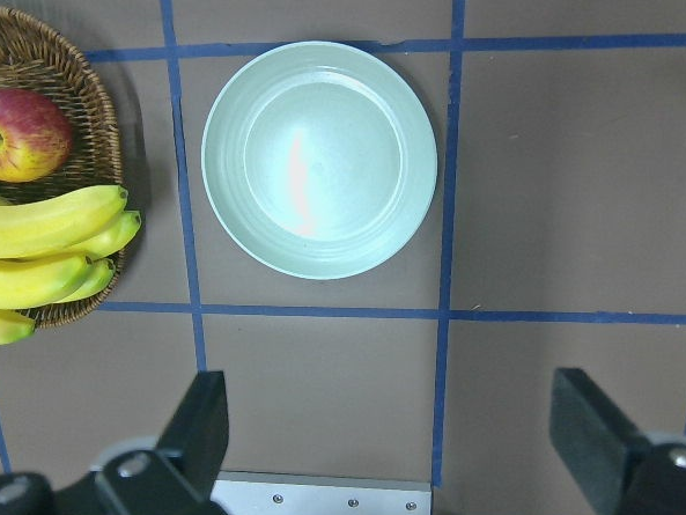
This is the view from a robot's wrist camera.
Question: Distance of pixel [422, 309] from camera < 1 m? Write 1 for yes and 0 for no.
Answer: 1

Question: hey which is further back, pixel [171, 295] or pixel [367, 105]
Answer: Farther: pixel [171, 295]

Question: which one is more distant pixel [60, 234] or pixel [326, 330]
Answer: I think pixel [326, 330].

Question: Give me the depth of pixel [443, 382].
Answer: The depth is 0.528 m.

